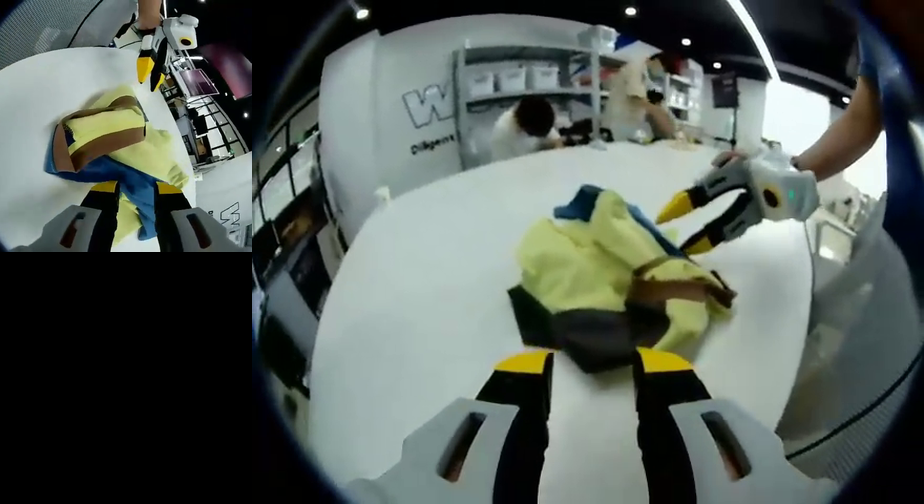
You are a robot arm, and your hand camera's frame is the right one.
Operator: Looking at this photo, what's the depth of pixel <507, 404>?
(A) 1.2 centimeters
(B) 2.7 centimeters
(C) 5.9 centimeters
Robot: C
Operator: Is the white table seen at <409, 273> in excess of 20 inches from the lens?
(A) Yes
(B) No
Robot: B
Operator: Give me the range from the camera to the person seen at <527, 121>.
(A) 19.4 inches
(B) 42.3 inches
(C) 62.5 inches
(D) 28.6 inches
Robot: B
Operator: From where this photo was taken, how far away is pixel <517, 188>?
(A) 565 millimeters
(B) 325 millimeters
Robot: A
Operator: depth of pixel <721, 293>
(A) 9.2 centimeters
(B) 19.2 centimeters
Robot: B
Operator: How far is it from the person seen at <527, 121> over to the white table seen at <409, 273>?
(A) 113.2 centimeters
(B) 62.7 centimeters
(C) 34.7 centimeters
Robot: A
